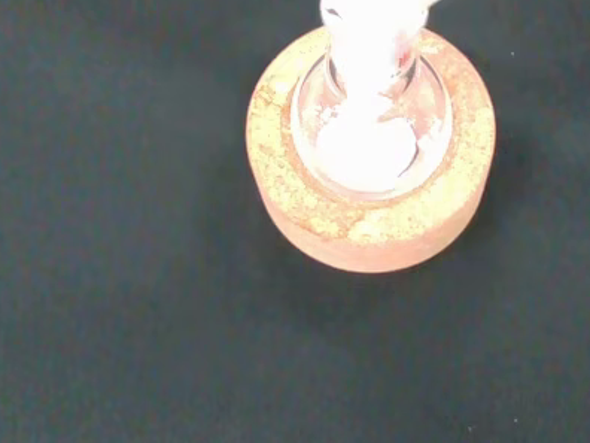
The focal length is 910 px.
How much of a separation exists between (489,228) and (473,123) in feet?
0.133

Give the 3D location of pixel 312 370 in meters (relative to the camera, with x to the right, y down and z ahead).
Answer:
(0.005, 0.048, 0.289)

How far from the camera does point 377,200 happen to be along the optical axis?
10.72 inches

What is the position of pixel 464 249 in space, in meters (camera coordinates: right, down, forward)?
(0.056, 0.009, 0.300)

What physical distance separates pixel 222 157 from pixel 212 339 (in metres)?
0.064

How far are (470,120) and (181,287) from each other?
108 millimetres

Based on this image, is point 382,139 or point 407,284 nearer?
point 382,139

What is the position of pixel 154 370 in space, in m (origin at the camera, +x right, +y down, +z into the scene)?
(-0.045, 0.048, 0.293)

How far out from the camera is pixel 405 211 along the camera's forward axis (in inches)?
10.74

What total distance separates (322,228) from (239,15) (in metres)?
0.103

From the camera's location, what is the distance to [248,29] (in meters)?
0.334

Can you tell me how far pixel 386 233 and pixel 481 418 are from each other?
67 mm

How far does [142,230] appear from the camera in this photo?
310 millimetres

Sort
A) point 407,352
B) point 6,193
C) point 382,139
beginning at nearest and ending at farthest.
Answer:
point 382,139 → point 407,352 → point 6,193

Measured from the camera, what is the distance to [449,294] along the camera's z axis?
29.5cm

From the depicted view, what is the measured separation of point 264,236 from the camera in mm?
306

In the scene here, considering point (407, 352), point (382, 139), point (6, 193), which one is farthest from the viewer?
point (6, 193)

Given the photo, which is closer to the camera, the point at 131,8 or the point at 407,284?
the point at 407,284

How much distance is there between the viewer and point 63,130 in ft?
1.063

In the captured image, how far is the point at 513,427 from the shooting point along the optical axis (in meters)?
0.278

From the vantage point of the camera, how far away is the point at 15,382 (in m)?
0.295

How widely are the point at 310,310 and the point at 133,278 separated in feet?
0.196

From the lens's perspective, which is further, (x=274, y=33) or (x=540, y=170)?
(x=274, y=33)
